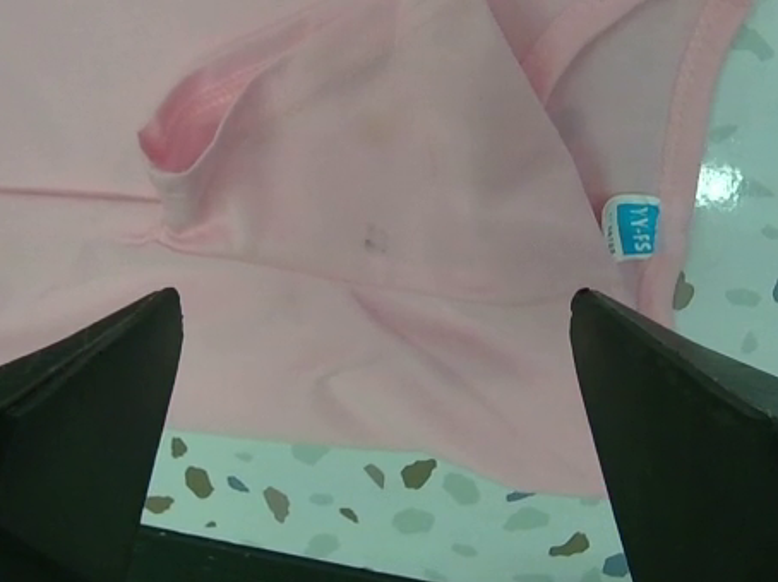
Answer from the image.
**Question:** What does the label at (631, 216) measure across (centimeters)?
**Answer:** 1.8 centimeters

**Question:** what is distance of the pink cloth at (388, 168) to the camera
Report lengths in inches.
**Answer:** 9.9 inches

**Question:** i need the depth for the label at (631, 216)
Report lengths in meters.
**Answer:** 0.239 meters

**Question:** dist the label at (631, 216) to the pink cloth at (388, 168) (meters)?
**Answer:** 0.089 meters

